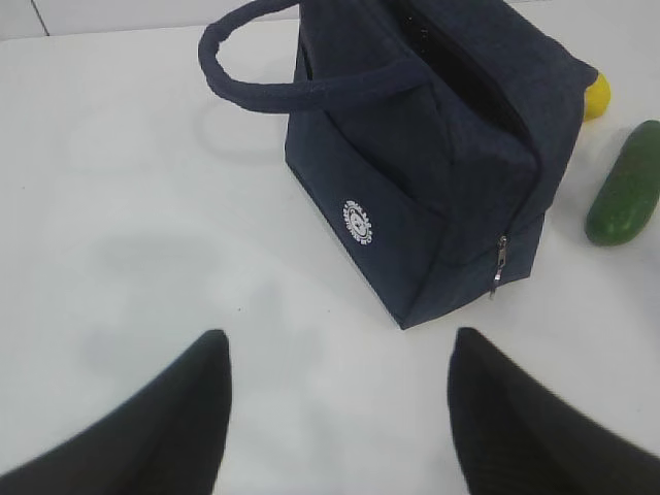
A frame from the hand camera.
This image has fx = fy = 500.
How far the fingers are from the cucumber in cm? Number only.
31.6

Where do I need to move, side to side and up and down, to be pointing at the zipper seen at <420, 25> in cm?
right 3.9 / up 8.0

Where is the bag seen at <436, 110> left-right relative to the gripper fingers, and how far in cm?
right 4.3

How much farther forward along the approach axis is the zipper seen at <420, 25> than the fingertips in cm? Number only.
16.4

For alignment with the bag seen at <436, 110>, how much vertical motion in the tool frame does the gripper need in cm?
up 4.5

